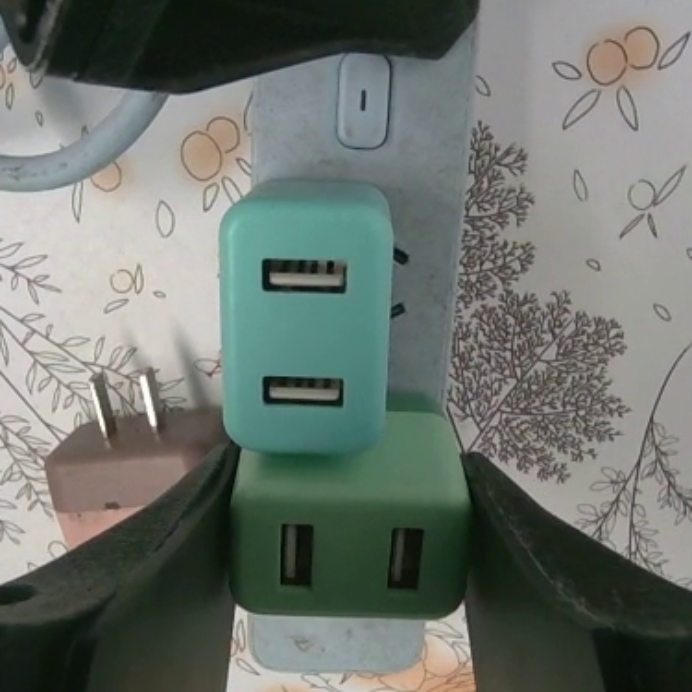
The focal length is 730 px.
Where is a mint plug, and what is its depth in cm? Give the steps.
Location: (307, 316)
Edges: (220, 318), (390, 318)
Span in the image = 390 - 220 = 170 px
Physical span: about 2.6 cm
Depth = focal length * physical span / span in the image = 730 * 2.6 / 170 = 11.2 cm
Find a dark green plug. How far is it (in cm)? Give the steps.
Location: (351, 552)
Edges: (231, 515), (469, 515)
Span in the image = 469 - 231 = 238 px
Physical span: about 3.8 cm
Depth = focal length * physical span / span in the image = 730 * 3.8 / 238 = 11.7 cm
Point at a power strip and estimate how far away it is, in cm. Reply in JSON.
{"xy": [423, 135], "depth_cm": 13.1}
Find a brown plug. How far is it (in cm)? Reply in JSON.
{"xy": [128, 469], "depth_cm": 17.0}
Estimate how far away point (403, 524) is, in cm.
11.6
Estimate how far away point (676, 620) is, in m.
0.065
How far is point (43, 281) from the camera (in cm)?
18.4
